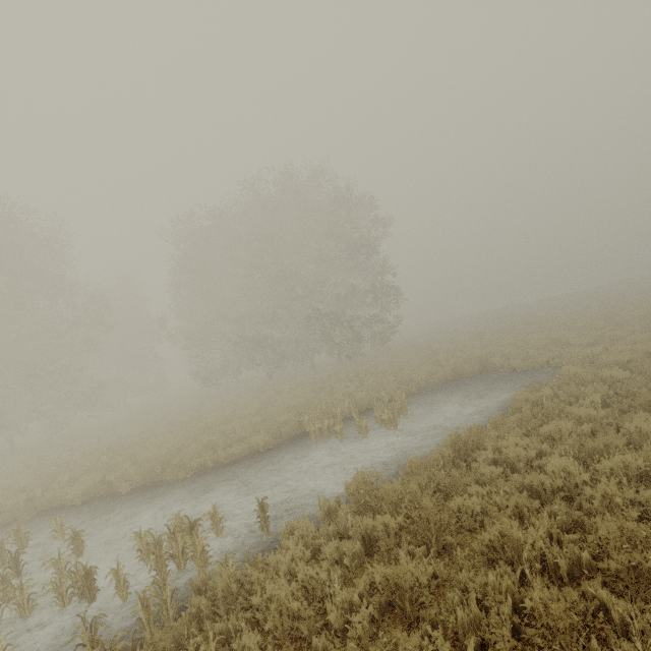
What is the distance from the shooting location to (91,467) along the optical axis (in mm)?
14148

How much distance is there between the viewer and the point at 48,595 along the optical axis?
6.69 m

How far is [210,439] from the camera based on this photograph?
13750mm

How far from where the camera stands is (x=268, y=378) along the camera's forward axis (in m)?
30.1

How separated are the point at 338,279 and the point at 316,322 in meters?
5.03

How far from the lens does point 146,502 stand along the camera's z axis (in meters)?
9.93

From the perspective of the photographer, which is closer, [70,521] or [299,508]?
[299,508]

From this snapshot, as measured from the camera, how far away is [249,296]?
25.8 meters

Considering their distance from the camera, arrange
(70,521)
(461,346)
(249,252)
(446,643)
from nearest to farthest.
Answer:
(446,643)
(70,521)
(461,346)
(249,252)

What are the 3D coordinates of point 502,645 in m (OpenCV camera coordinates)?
(1.66, 2.99, 3.04)

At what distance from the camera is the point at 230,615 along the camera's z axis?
4.36 meters

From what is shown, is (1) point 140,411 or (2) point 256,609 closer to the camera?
(2) point 256,609

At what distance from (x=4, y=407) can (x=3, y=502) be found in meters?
15.0

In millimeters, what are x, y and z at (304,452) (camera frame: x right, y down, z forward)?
(-701, 4258, 10945)

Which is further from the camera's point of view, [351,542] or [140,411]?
[140,411]

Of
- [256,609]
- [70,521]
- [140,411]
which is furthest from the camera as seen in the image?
[140,411]

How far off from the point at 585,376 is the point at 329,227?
19.1 meters

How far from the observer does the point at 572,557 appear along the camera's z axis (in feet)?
13.5

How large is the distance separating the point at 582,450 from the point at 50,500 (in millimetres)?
15992

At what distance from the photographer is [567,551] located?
4.27m

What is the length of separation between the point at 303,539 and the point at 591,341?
623 inches
